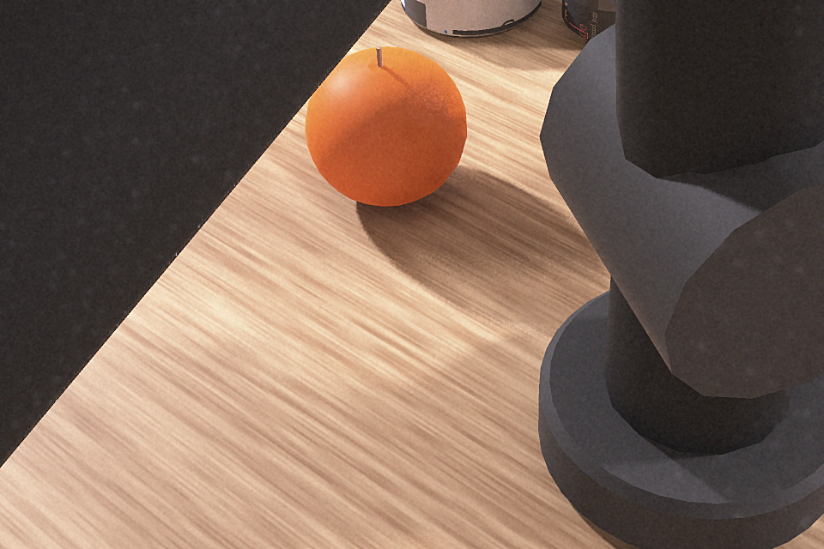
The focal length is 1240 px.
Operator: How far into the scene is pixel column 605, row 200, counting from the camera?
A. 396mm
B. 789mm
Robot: A.
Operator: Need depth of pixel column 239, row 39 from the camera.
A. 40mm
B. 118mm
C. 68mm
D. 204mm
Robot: D.
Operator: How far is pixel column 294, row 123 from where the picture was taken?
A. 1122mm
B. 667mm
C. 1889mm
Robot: B.
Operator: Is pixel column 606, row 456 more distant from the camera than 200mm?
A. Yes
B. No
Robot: A.
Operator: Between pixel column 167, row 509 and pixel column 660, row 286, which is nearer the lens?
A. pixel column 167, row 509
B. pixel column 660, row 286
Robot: B.
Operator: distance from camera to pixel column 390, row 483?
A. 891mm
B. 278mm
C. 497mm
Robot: C.
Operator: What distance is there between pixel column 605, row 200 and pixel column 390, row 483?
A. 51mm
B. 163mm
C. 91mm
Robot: B.
